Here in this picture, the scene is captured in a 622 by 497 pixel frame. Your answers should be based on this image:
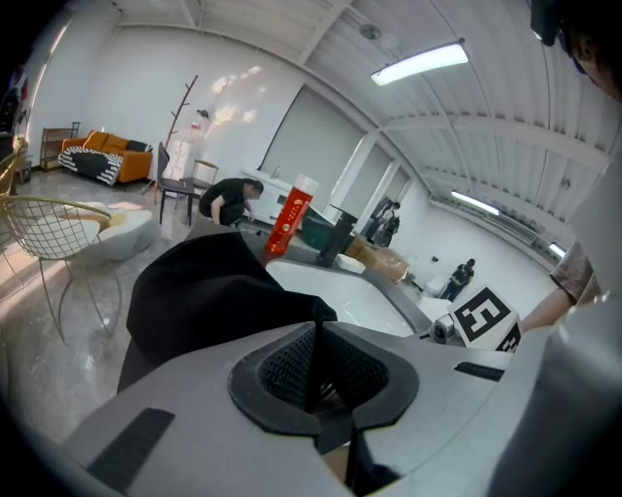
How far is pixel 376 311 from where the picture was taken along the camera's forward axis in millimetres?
416

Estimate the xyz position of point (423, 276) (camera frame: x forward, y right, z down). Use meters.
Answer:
(4.169, 3.607, 0.914)

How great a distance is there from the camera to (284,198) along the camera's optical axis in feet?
7.61

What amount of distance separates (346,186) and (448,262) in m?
3.81

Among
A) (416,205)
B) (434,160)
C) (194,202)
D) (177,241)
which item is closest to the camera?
(177,241)

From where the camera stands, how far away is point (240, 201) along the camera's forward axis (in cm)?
155.6

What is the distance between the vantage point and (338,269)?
20.62 inches

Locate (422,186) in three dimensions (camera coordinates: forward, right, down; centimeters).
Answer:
(370.4, 329.7, -186.1)

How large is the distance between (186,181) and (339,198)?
273.8 centimetres

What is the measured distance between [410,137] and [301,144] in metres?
2.24

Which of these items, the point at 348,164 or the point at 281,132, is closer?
the point at 281,132

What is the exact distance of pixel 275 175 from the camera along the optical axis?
2.46 metres

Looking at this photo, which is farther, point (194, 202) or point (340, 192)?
point (340, 192)

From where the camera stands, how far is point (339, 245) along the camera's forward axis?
0.49 m

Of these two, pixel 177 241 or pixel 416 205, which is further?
pixel 416 205

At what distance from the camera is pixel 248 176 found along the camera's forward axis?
2.02 m

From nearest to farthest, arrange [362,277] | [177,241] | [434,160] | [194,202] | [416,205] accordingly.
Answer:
[362,277]
[177,241]
[194,202]
[434,160]
[416,205]

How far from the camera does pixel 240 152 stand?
6.946ft

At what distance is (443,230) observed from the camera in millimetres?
3823

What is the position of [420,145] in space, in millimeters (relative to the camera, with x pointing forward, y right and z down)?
(2391, 2284, -2190)

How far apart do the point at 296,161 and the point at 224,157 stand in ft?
4.16

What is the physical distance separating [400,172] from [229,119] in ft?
12.95

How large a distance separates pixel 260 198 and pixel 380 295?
2.17m
